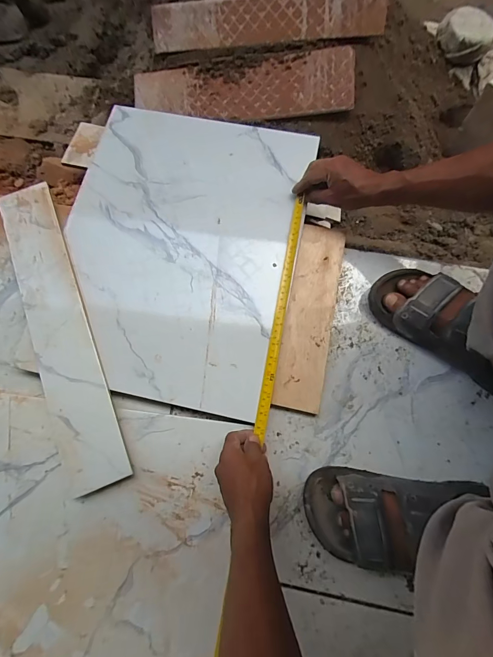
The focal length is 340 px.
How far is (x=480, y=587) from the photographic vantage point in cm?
18.0

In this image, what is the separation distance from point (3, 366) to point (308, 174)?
0.572 m

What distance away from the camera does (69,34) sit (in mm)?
944

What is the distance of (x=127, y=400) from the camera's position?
522mm

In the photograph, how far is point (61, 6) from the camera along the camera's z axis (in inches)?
37.20

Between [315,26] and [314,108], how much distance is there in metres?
0.160

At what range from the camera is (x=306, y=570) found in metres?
0.487

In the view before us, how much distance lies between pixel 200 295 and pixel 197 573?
1.243 ft

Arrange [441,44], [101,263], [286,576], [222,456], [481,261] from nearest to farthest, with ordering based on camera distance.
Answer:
[222,456] < [286,576] < [101,263] < [481,261] < [441,44]

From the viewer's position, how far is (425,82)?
831 millimetres

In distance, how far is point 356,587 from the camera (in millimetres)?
483

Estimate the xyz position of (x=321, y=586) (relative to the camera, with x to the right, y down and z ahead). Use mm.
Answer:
(100, 343, 482)

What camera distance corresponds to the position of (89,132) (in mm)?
632

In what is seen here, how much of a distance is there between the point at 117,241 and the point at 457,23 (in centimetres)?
103.5

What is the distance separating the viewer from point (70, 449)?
481 mm

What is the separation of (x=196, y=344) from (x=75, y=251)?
0.251m

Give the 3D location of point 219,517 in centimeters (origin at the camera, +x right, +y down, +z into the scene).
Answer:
(-3.8, 25.9, 49.0)

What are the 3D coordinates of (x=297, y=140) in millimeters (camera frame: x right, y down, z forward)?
(91, -340, 597)

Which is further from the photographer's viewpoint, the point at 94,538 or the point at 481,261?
the point at 481,261

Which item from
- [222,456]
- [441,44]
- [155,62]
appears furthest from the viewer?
[441,44]

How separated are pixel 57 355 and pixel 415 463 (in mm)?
541

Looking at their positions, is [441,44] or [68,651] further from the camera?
[441,44]

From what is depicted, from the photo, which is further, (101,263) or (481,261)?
(481,261)
